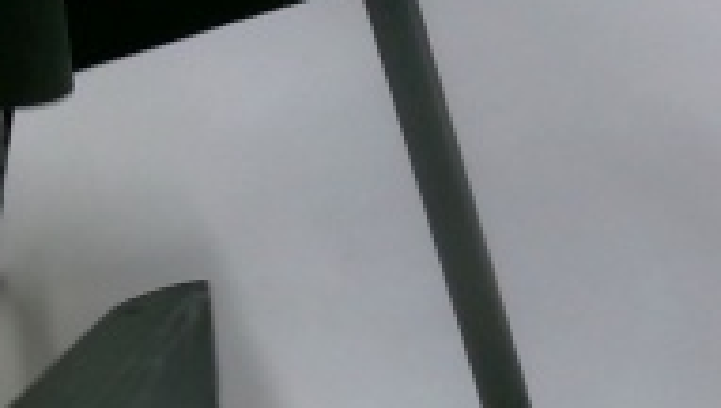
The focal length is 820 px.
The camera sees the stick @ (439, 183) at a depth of 3.7 inches.
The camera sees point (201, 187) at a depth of 14.3 inches.
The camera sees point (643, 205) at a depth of 10.9 inches.
